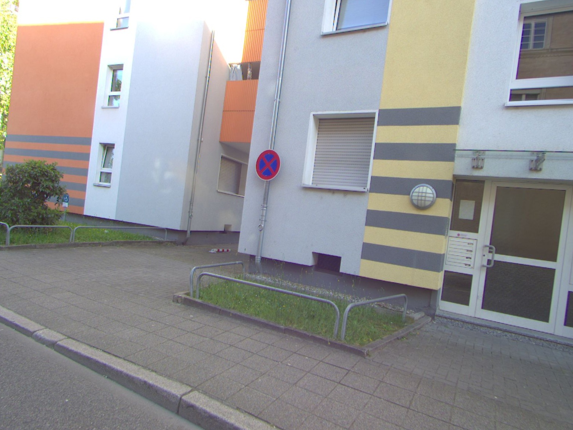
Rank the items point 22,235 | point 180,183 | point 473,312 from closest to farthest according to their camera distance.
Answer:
point 473,312
point 22,235
point 180,183

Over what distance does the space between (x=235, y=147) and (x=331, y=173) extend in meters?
7.52

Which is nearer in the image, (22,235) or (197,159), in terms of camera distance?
(22,235)

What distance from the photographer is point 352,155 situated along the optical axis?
22.6ft

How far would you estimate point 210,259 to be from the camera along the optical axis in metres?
9.93

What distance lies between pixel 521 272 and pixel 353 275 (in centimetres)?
252

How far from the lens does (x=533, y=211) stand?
7098mm

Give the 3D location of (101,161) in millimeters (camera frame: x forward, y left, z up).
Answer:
(13456, 6963, 1945)

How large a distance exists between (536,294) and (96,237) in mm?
9937

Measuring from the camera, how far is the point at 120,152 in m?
12.9

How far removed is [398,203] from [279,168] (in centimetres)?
227

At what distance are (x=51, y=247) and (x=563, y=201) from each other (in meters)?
10.6

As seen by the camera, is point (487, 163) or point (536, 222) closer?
point (487, 163)

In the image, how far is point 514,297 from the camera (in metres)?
5.62

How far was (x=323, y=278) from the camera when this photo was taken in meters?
6.83

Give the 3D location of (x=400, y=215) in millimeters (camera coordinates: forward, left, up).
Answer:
(6139, -1876, -3)

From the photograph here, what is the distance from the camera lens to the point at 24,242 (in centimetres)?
815

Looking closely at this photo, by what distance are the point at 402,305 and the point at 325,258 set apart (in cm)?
158

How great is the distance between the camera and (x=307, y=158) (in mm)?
6963

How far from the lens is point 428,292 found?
235 inches

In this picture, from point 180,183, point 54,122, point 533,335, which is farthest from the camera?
point 54,122

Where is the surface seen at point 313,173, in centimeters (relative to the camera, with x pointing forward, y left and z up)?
(718, -52, 78)

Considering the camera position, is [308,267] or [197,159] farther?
[197,159]
